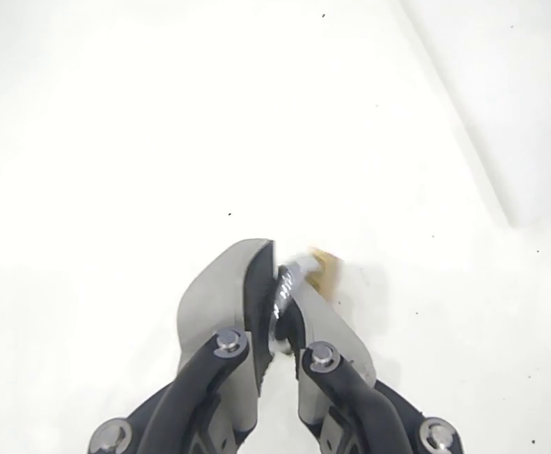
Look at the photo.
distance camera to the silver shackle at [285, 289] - 11.4cm
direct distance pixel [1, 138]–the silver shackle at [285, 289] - 20.5cm
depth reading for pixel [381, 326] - 16.0cm
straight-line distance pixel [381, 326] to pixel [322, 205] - 6.8cm
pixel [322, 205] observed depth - 17.4cm
